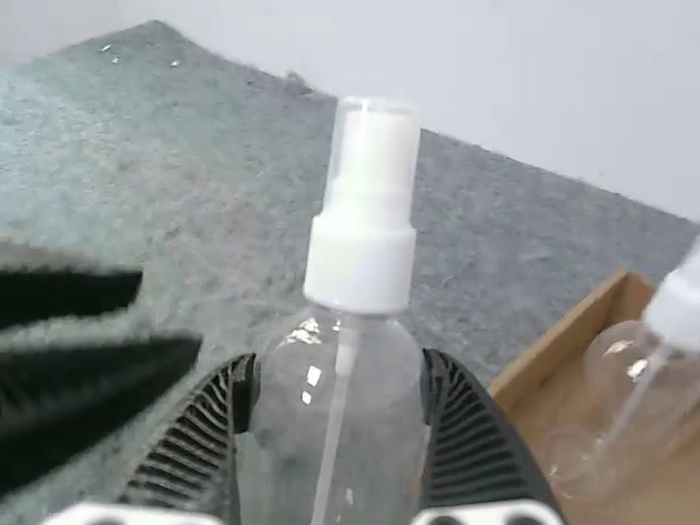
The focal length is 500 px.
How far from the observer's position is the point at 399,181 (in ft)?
0.359

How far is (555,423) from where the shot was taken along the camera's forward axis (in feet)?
0.924

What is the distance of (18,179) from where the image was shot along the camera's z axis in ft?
1.458

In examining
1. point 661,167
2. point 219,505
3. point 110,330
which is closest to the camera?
point 219,505

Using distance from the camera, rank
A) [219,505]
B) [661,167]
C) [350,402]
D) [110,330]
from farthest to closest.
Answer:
[661,167]
[110,330]
[350,402]
[219,505]

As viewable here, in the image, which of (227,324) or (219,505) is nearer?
(219,505)

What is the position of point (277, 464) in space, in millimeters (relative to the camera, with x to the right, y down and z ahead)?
(-18, 49, 122)

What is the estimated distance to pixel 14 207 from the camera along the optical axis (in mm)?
414

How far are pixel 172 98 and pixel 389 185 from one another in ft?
1.686

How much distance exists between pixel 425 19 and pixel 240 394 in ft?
1.537

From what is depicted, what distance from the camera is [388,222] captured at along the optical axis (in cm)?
11.0

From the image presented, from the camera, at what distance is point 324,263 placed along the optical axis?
0.111 meters

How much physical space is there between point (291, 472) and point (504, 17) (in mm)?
462

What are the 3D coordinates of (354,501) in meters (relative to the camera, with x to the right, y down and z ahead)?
(0.001, 0.058, 0.121)

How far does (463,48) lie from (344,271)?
0.449m

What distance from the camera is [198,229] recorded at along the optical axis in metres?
0.397

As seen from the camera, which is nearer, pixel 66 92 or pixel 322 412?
pixel 322 412

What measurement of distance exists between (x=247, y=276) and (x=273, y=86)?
0.994 feet

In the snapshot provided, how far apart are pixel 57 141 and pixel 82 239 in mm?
169

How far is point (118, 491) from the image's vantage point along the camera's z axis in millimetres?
80

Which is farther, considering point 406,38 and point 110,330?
point 406,38

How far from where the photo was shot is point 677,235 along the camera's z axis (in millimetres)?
417

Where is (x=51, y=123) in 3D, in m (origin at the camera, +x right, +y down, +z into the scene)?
(-0.303, -0.141, 0.516)
